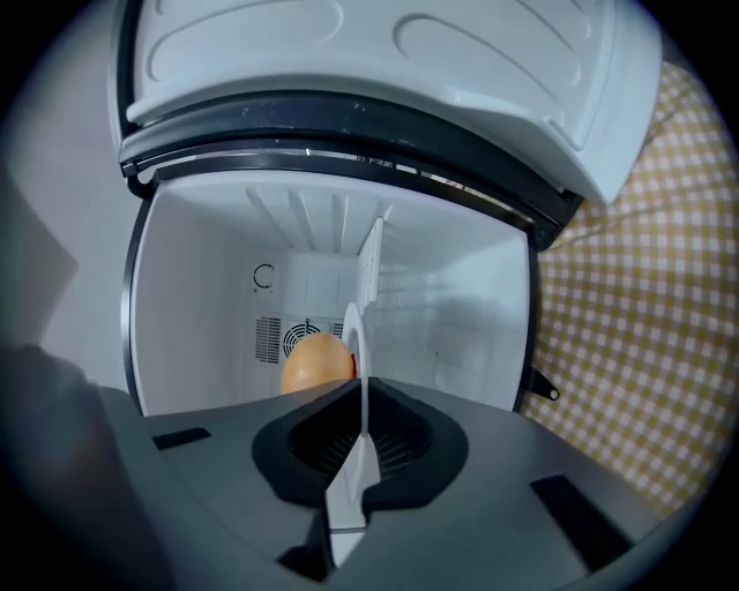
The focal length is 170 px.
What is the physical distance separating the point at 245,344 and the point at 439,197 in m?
0.386

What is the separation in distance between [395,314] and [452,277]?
12.9 cm

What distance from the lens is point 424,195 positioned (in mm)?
142

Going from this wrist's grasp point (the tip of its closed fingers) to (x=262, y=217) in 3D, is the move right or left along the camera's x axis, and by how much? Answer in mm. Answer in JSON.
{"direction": "left", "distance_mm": 119}

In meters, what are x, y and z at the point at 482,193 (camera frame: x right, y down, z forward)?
(0.097, -0.086, 0.124)

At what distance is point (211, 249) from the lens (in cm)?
19.2

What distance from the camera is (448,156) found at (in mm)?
94

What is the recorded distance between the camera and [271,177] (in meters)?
0.118

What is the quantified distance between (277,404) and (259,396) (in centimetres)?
32.4

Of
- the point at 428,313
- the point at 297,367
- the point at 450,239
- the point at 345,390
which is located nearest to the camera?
the point at 345,390

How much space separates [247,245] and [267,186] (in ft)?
0.651

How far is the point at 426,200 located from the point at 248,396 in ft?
1.433

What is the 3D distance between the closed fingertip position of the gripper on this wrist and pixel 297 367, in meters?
0.053

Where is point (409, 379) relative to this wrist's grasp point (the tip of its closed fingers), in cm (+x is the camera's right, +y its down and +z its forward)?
(9.1, 12.9, 23.5)

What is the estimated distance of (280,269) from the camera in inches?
12.14

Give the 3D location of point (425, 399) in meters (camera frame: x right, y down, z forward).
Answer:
(0.027, 0.052, 0.075)

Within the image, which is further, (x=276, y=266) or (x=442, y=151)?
(x=276, y=266)

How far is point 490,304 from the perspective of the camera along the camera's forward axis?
0.692 feet

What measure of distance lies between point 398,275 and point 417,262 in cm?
5.1

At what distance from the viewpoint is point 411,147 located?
90 millimetres

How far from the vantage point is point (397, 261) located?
0.318 metres

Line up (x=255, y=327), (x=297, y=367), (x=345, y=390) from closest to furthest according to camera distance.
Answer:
(x=345, y=390) < (x=297, y=367) < (x=255, y=327)

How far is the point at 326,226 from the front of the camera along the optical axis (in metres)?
0.203

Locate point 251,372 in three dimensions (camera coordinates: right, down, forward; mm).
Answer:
(-232, 155, 287)

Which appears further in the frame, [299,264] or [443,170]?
[299,264]

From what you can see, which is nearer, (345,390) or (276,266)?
(345,390)

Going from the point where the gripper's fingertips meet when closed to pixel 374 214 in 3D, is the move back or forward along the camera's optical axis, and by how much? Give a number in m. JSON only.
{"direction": "forward", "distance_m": 0.062}
